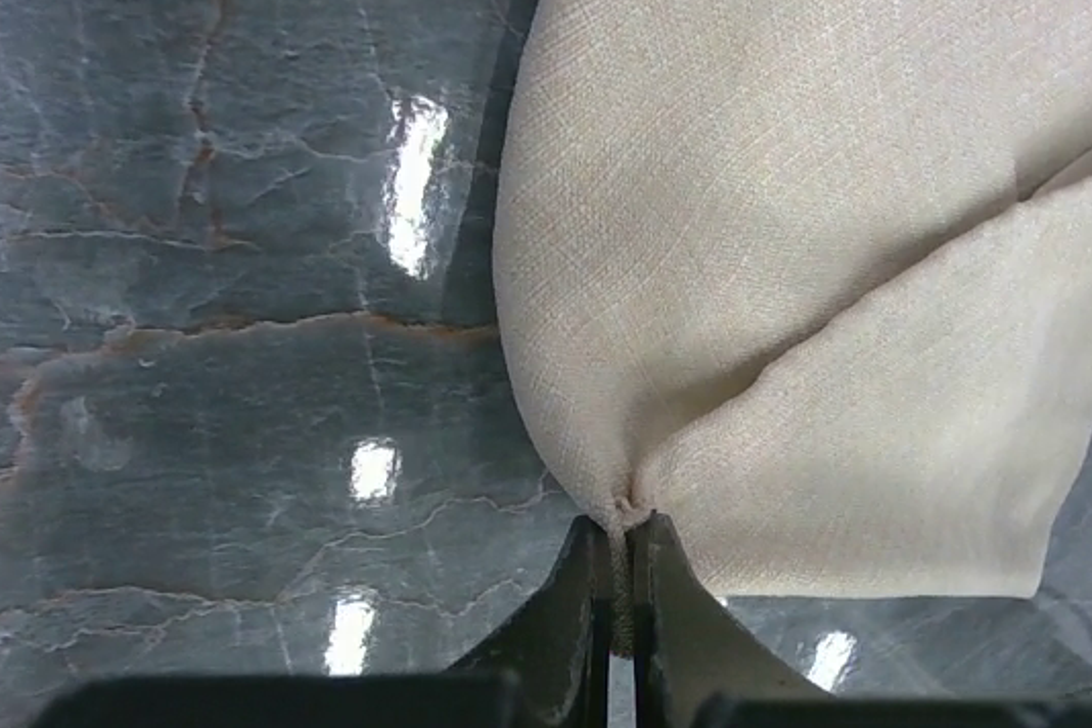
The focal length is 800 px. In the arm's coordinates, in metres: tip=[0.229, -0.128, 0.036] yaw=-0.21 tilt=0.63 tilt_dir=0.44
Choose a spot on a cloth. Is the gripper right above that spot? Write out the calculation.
Cloth: pixel (857, 209)
Where the gripper would land: (603, 508)
Error right in the image: about 0.076 m
Error up in the image: about 0.044 m
Image right, in the arm's axes = (cos(yaw), sin(yaw)) = (cos(-0.21), sin(-0.21)) = (0.978, -0.208)
Image up, in the arm's axes = (-sin(yaw), cos(yaw)) = (0.208, 0.978)
Move = error right * image right + error up * image up = 0.076 * (0.978, -0.208) + 0.044 * (0.208, 0.978) = (0.083, 0.027) m
Goal = tip + move = (0.229, -0.128) + (0.083, 0.027) = (0.312, -0.101) m
Length of the move = sqrt(0.083^2 + 0.027^2) = 0.087 m
Lined up (within 0.02 m)? 0.087 >= 0.02, so no
